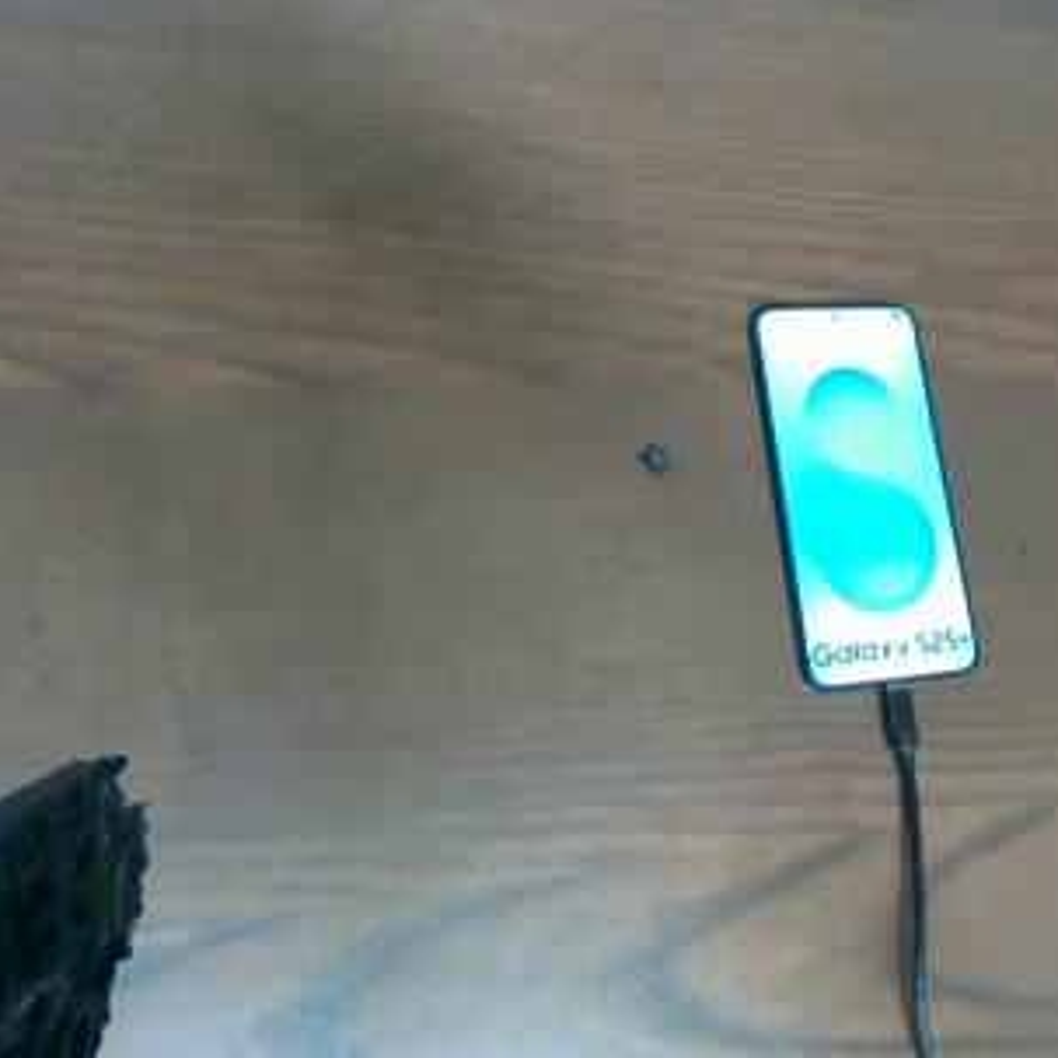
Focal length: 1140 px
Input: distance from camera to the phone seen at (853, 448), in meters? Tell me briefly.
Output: The phone seen at (853, 448) sits 0.471 meters from the camera.
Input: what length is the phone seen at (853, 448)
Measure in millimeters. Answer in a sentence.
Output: Based on the photo, the length of the phone seen at (853, 448) is estimated at 157 millimeters.
